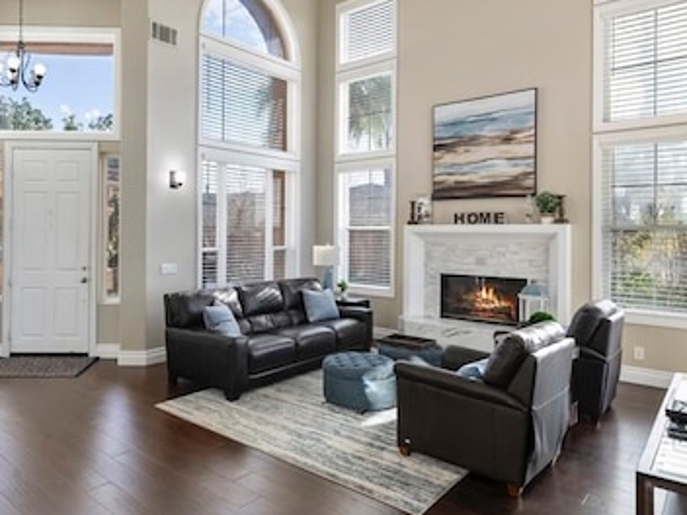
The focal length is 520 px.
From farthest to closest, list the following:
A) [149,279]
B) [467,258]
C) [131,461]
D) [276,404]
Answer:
[467,258] > [149,279] > [276,404] > [131,461]

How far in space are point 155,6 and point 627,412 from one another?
598cm

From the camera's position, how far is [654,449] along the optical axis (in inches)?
92.2

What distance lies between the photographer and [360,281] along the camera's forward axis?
7.62m

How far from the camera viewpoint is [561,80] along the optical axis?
6052mm

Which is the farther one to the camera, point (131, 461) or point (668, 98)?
point (668, 98)

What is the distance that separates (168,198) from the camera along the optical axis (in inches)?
222

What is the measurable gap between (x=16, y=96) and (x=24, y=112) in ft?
0.66

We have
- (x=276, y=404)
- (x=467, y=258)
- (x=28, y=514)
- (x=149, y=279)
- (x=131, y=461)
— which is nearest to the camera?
(x=28, y=514)

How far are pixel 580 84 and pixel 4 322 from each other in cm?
686

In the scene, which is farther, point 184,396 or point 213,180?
point 213,180

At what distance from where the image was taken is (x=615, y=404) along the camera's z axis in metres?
5.01

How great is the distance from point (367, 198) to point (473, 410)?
4.60 m

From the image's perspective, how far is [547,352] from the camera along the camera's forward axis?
3244 mm

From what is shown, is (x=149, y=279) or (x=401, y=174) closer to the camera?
(x=149, y=279)

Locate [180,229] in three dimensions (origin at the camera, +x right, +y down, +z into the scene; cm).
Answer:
(-192, -33, 580)

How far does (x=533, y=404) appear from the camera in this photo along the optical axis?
3.12 meters

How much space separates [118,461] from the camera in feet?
10.6

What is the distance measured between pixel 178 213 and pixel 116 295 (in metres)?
1.25

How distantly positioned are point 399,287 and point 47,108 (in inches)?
196

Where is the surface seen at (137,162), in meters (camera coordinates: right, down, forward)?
(-2.26, -1.04, 5.35)

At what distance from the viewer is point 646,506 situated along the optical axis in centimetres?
205

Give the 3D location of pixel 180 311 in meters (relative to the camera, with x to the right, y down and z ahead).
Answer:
(-1.65, 0.53, 5.02)
